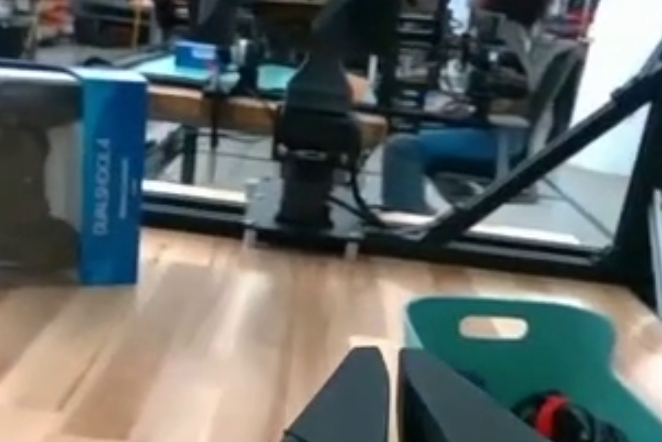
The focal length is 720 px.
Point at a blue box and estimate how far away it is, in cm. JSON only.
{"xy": [14, 135], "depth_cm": 52.7}
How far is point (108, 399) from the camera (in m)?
0.43
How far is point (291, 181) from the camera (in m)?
0.72
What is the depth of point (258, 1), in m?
0.44
